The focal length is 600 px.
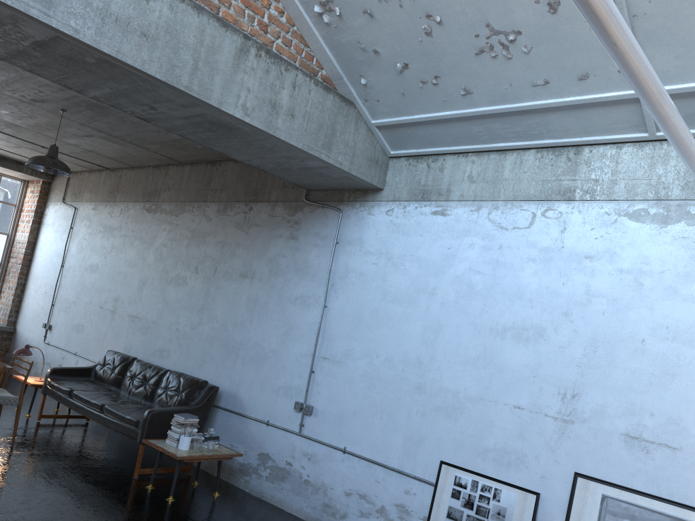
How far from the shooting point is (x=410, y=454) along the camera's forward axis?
5391mm

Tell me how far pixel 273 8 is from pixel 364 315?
297 cm

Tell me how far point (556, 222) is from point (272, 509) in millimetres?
3976

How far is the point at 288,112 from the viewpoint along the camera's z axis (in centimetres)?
518

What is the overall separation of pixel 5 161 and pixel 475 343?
32.1 feet

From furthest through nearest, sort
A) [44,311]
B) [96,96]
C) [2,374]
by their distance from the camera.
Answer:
[44,311] > [2,374] > [96,96]

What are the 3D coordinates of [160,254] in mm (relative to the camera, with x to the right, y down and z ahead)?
(-2705, -83, 8706)

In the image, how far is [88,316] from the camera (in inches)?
382

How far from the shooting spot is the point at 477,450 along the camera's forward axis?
4.99 meters

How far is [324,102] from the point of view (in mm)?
5505

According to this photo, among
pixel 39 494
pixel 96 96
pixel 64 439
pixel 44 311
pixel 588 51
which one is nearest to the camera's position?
pixel 588 51

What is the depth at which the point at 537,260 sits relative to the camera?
499cm

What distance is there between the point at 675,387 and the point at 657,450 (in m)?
0.45

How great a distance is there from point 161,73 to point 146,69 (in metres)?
0.12

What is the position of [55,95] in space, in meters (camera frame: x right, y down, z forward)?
(-3.24, -1.84, 6.70)

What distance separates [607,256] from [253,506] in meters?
4.18

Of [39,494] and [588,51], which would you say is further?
[39,494]

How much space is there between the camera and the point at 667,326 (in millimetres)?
4270

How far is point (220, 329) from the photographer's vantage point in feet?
24.5

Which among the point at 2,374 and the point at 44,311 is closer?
the point at 2,374

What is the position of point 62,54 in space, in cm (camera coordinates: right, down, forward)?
(-196, -141, 413)

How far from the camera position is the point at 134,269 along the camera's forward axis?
9.10 metres

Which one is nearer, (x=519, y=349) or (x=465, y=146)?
(x=519, y=349)
